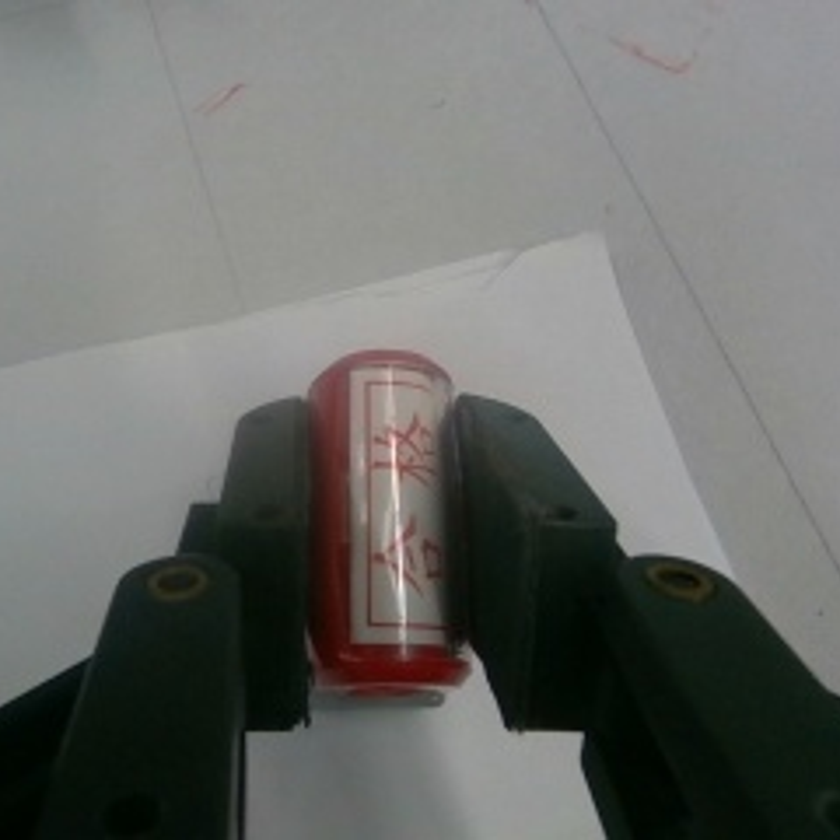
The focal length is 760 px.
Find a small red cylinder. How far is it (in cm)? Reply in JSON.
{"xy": [383, 635], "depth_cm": 9.0}
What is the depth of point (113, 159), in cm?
17.0
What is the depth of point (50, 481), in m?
0.144
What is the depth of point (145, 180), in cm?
16.9
